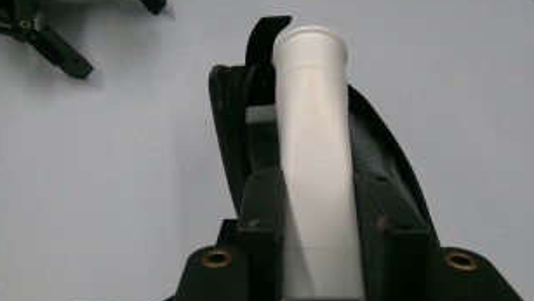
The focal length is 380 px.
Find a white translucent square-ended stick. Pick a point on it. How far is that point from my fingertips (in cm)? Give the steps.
Where the fingertips would meet: pixel (309, 192), depth ≈ 11.2 cm
White translucent square-ended stick: pixel (322, 260), depth ≈ 8.7 cm
Ahead = object depth - fingertip depth = 8.7 - 11.2 = -2.5 cm
Right of the fingertips ≈ 0.1 cm
Down from the fingertips ≈ 1.4 cm
Straight-line distance = √(ahead² + right² + down²) = √((-2.5)² + 0.1² + 1.4²) = 2.9 cm
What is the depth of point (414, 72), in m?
0.313
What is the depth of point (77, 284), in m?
0.205
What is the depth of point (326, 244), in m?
0.089
